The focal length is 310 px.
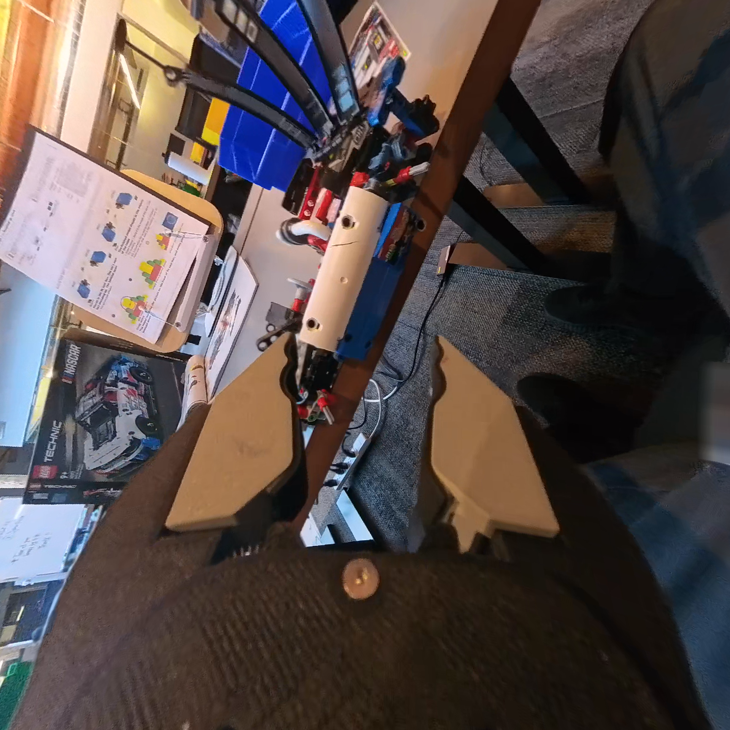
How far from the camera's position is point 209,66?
205.0 centimetres

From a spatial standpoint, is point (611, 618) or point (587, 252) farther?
point (587, 252)

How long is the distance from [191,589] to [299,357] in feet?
0.553

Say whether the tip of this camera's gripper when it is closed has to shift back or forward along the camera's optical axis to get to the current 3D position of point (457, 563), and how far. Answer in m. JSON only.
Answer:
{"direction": "back", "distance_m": 0.101}

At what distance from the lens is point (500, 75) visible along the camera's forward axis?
8.34 inches

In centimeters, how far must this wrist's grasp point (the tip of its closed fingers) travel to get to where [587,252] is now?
84.1

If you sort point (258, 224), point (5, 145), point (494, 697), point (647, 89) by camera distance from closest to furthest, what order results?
1. point (494, 697)
2. point (647, 89)
3. point (258, 224)
4. point (5, 145)

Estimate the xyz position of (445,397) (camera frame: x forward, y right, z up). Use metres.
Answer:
(0.095, 0.025, -0.010)

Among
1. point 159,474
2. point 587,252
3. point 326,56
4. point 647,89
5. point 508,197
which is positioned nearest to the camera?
point 159,474

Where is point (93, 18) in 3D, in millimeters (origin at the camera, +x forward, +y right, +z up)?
(4205, -3725, 4758)

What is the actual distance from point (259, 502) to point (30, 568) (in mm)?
3603

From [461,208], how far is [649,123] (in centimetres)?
45.3

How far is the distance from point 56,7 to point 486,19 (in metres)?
7.239

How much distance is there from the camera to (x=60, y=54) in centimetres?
420.2

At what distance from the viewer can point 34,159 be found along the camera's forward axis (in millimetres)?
659

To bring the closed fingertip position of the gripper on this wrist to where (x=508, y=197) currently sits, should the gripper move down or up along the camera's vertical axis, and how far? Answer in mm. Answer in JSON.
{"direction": "up", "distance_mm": 498}

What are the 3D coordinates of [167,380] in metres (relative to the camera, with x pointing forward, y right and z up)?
(0.768, -0.496, -0.039)

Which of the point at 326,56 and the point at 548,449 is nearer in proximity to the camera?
the point at 548,449

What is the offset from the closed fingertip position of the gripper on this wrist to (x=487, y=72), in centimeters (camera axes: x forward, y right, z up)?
(5.5, 8.3, 18.3)

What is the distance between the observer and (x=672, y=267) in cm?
40.1

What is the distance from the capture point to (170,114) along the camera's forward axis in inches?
182.75

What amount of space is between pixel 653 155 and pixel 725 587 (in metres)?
0.286

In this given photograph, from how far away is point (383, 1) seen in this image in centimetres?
35.2

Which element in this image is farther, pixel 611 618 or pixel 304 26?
pixel 304 26

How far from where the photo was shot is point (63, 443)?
0.727 metres

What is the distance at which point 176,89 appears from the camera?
4.462 m

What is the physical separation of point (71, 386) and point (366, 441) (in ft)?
2.844
